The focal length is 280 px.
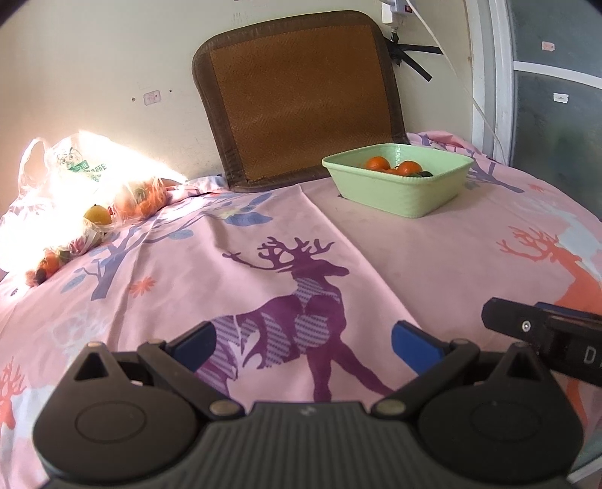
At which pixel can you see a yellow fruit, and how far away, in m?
(98, 214), 0.388 m

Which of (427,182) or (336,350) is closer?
(336,350)

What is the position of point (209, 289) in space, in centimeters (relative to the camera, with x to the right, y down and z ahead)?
(-8.7, 2.7, 23.9)

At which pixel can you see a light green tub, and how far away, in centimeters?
[402, 191], 28.1 centimeters

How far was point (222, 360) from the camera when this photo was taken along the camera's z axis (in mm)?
176

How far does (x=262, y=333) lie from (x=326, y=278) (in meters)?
0.07

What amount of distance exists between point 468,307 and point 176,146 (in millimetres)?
540

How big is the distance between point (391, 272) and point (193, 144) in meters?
0.45

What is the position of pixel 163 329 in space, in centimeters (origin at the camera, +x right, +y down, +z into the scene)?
(-11.7, 5.7, 20.2)

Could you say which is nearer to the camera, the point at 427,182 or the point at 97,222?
the point at 427,182

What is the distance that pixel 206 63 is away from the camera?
391mm

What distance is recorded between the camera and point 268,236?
306 millimetres

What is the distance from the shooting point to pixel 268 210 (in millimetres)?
370

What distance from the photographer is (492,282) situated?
204 mm

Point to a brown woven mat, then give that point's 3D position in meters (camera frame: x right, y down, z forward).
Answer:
[301, 94], at (-0.011, -0.311, 0.465)

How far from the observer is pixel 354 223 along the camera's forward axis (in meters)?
0.31

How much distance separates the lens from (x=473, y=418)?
0.162 feet

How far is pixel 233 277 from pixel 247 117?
1.180 ft

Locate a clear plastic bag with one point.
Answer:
(79, 177)

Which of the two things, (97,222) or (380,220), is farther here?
(97,222)

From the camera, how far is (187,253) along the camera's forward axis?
29.9 centimetres
